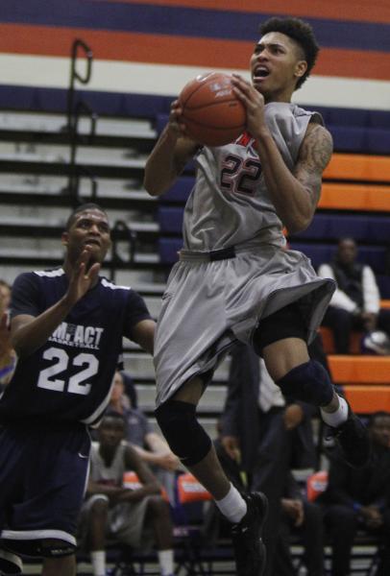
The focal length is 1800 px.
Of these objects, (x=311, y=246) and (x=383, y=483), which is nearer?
(x=383, y=483)

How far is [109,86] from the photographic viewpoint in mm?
18196

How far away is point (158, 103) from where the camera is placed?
17988 millimetres

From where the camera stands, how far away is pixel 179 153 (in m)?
6.57

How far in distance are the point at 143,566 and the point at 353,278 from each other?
4.61 metres

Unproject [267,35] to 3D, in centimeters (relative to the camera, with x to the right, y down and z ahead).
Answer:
(27, -93, 664)

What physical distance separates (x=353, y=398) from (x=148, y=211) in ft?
12.1

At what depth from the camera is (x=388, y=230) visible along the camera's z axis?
57.3 feet

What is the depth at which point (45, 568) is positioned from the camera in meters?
7.16

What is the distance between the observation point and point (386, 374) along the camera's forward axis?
1508 centimetres

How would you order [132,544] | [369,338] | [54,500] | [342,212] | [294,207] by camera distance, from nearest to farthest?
[294,207] < [54,500] < [132,544] < [369,338] < [342,212]

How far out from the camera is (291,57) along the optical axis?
21.5 ft

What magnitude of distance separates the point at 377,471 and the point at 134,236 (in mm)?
3674

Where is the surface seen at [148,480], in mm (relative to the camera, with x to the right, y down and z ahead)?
(-284, 1174, 10967)

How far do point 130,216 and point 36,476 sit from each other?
993 centimetres

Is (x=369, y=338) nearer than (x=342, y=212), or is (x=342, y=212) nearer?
(x=369, y=338)

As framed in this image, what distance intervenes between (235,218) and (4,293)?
5513 mm

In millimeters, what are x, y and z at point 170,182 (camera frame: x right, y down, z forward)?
(-89, -383, 6551)

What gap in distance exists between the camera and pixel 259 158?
19.7ft

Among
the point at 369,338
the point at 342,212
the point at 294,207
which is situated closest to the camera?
the point at 294,207

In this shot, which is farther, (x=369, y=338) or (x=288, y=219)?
(x=369, y=338)

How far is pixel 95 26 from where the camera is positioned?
18533mm

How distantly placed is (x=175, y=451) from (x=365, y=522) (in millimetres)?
5435
